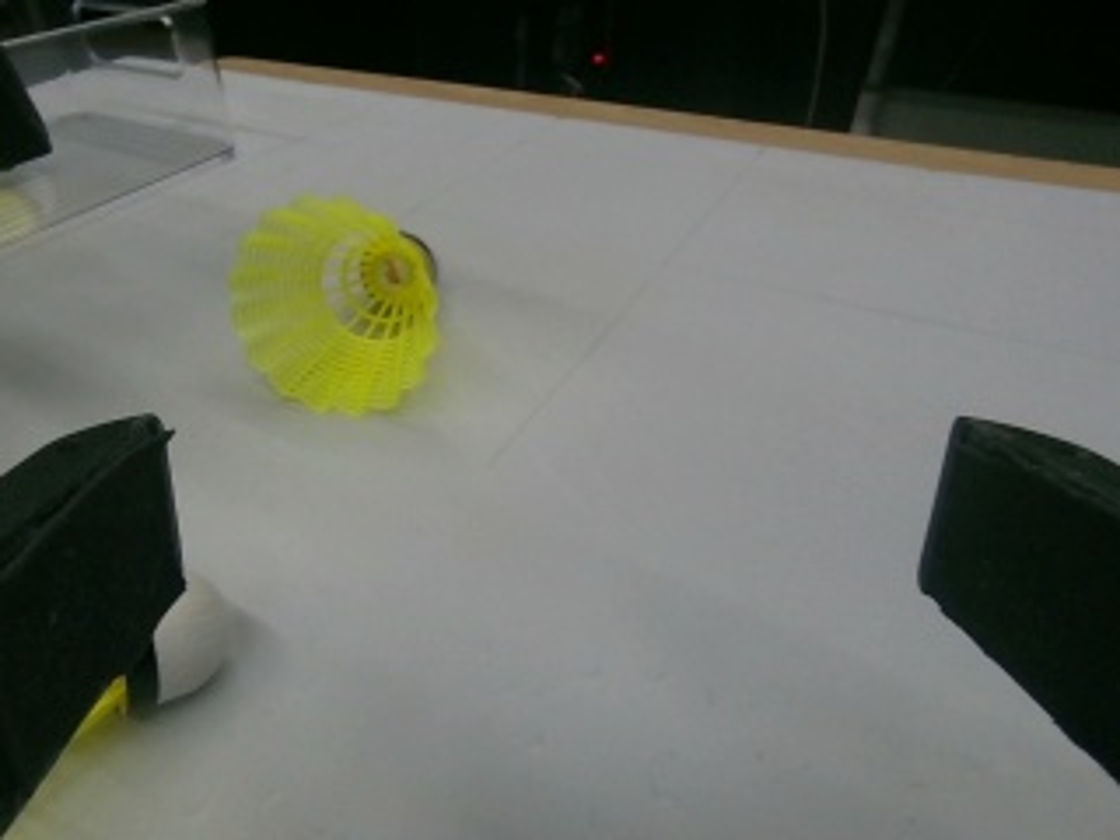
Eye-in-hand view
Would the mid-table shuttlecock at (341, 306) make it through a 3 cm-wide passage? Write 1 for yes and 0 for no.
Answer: 0
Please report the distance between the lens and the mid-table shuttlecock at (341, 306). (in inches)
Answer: 9.2 in.
